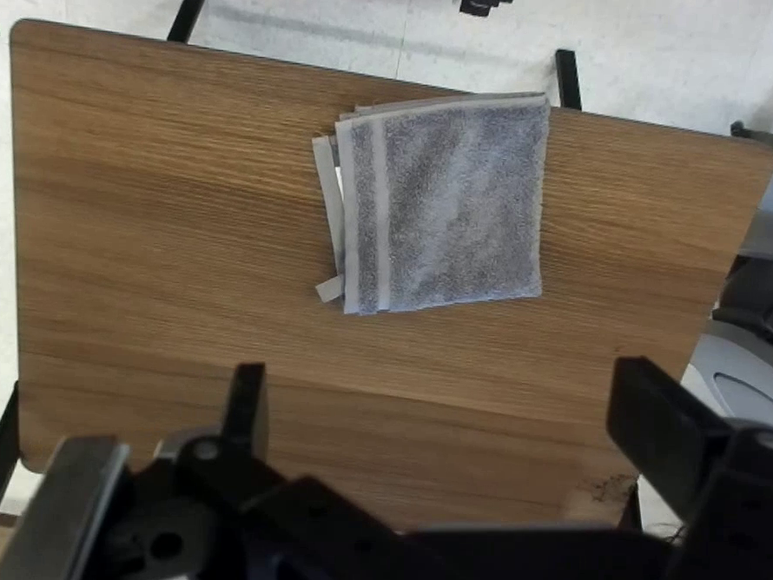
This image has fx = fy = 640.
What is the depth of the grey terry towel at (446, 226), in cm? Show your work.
Actual size: about 17.2 cm
Opposite edges: (441, 100), (450, 303)
Apparent size = sqrt((450 - 441)^2 + (303 - 100)^2) = 203 px
Depth = focal length * actual size / apparent size = 640 * 17.2 / 203 = 54.2 cm
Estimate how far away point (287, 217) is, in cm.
55.1
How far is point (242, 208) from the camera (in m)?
0.550
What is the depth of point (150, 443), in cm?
65.4
